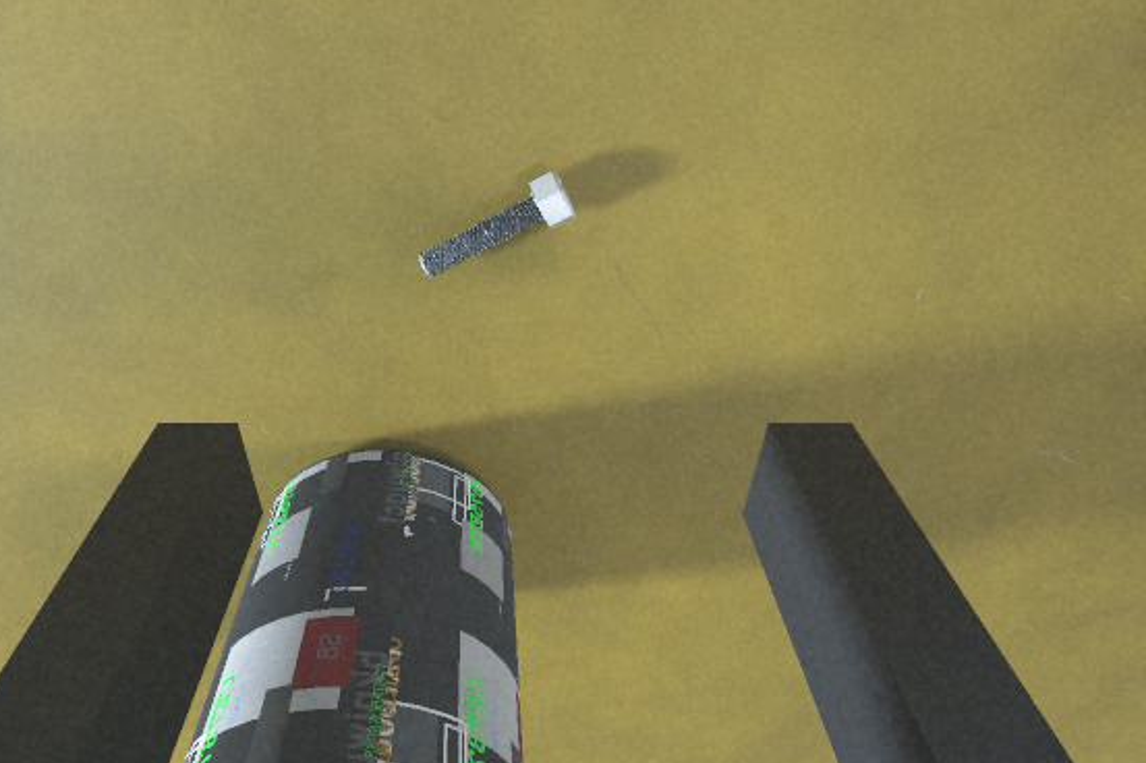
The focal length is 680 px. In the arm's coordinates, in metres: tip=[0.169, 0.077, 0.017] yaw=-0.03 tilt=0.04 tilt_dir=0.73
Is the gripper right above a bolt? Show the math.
Bolt: pixel (502, 224)
Spot straight below the gripper: (491, 252)
Error right in the picture ≈ 0.002 m
Error up in the picture ≈ 0.009 m
Picture right, in the arm's axes = (cos(yaw), sin(yaw)) = (cos(-0.03), sin(-0.03)) = (1.000, -0.030)
Picture up, in the arm's axes = (-sin(yaw), cos(yaw)) = (0.030, 1.000)
Move = error right × picture right + error up × picture up = 0.002 × (1.000, -0.030) + 0.009 × (0.030, 1.000) = (0.002, 0.009) m
Target = tip + move = (0.169, 0.077) + (0.002, 0.009) = (0.171, 0.086) m
Length of the move = √(0.002² + 0.009²) = 0.009 m
Lined up (within 0.02 m)? 0.009 < 0.02, so yes
